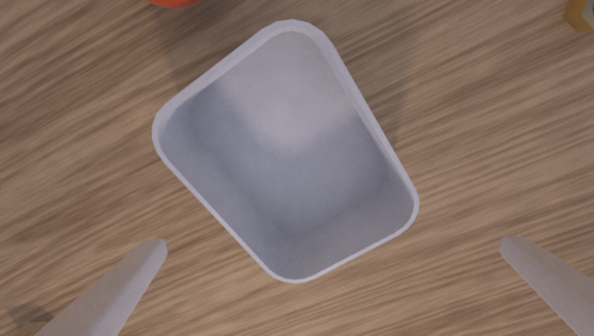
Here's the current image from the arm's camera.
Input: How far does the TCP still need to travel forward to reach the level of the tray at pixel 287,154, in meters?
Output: Around 0.08 m to go.
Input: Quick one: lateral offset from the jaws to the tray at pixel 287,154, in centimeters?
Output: From here, 2 cm left.
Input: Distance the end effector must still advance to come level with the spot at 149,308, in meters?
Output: Around 0.08 m to go.
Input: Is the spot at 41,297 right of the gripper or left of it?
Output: Should be left.
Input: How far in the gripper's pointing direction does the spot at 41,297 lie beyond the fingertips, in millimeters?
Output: Roughly 78 mm.
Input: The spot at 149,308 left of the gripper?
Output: yes
